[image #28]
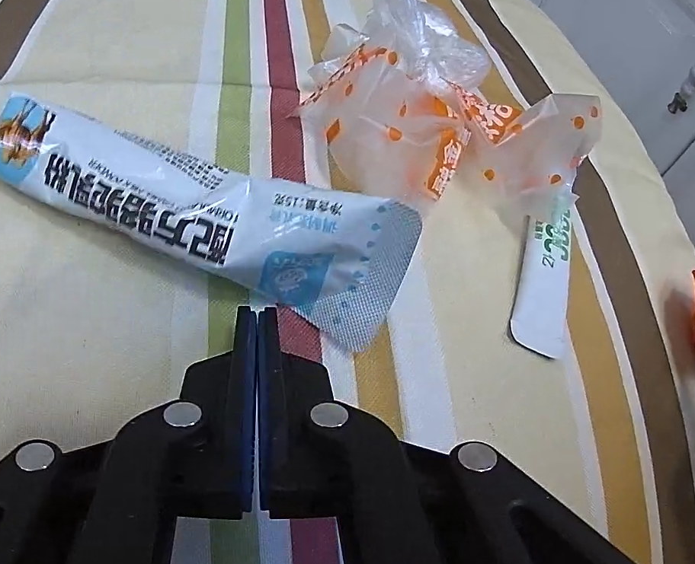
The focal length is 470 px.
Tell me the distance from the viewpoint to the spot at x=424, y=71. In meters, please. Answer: ~0.171 m
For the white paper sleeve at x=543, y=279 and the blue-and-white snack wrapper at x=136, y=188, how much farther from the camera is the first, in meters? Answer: ~0.049 m
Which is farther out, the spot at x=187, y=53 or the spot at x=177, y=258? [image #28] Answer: the spot at x=187, y=53
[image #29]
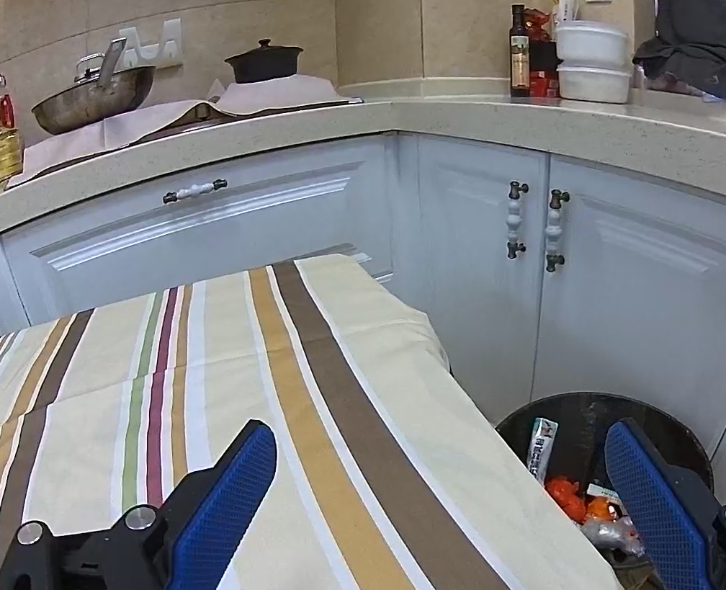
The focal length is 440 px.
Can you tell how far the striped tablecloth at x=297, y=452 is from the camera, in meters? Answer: ~0.270 m
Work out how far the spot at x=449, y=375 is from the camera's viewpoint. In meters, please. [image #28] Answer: ~0.141 m
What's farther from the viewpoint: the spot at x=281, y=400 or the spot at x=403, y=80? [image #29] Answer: the spot at x=403, y=80
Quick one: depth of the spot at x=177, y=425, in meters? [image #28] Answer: ~0.074 m
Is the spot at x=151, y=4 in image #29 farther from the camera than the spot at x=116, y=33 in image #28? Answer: yes
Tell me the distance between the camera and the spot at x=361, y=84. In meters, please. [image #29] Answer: ~1.158 m
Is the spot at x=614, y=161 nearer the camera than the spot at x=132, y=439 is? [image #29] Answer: no
